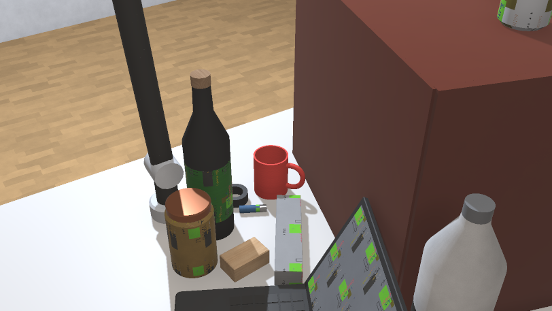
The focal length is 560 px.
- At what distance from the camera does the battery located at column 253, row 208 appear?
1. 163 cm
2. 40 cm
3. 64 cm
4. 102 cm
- 4
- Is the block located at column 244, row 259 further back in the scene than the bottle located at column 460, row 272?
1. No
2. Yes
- 2
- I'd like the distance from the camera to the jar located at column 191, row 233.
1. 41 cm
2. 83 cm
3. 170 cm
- 2
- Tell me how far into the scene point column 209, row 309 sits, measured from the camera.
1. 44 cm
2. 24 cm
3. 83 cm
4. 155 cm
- 3
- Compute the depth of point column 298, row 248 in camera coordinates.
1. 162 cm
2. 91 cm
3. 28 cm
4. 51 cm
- 2
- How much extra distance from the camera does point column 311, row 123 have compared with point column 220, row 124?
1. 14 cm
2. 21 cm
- 1
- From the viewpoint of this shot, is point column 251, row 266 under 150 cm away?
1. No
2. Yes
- 2
